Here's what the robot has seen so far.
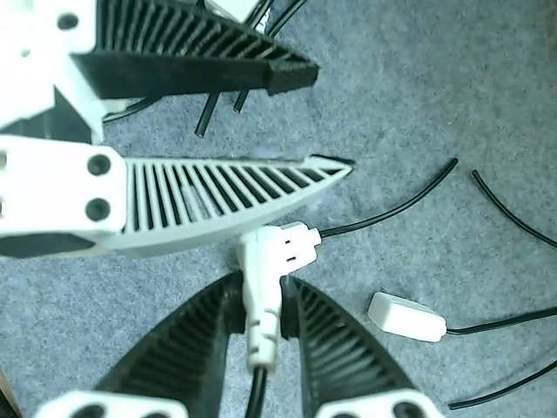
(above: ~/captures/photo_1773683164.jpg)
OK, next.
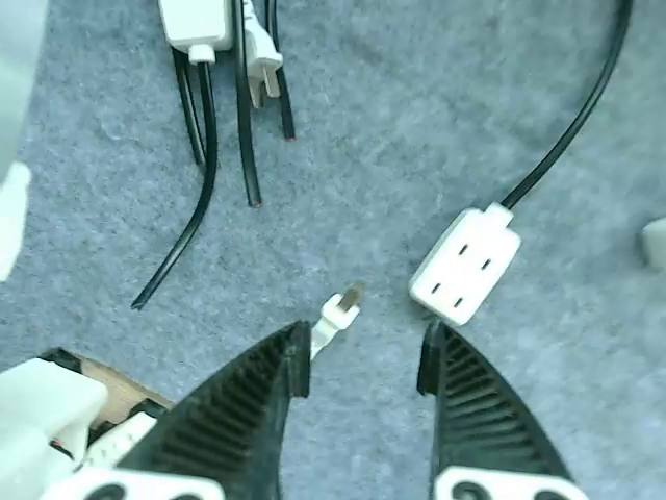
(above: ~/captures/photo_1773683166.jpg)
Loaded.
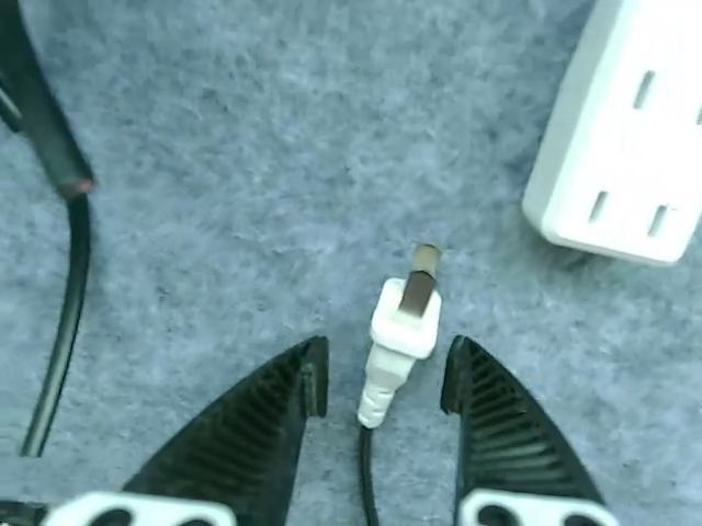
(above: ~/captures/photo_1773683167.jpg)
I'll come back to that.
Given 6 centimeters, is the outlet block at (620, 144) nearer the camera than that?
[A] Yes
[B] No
B

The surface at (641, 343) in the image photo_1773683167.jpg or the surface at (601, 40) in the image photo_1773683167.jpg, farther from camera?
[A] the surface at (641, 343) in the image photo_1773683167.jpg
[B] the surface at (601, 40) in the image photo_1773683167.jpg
A

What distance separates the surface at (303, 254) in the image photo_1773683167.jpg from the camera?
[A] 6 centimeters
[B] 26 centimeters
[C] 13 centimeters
C

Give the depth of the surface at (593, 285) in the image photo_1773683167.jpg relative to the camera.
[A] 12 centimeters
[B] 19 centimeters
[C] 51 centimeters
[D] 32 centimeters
A

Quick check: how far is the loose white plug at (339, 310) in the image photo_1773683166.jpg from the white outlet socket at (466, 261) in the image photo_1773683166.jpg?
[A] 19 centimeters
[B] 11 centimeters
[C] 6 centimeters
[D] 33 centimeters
C

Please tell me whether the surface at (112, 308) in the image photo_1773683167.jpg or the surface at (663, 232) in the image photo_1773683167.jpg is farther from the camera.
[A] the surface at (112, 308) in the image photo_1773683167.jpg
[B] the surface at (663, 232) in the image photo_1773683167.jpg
A

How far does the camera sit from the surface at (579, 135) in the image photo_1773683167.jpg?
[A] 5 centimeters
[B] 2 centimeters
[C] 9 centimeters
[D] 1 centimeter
C

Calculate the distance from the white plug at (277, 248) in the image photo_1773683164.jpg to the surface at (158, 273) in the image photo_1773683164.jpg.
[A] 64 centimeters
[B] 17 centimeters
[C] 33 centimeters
B

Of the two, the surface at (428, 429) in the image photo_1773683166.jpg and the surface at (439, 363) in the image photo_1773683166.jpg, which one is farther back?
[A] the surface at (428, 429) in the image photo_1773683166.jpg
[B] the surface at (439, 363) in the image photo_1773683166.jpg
A

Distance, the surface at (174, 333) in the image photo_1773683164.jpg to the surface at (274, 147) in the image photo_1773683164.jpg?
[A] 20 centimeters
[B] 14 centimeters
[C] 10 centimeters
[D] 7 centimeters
A

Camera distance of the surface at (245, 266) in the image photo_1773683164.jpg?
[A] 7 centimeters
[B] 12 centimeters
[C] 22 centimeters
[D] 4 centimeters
B

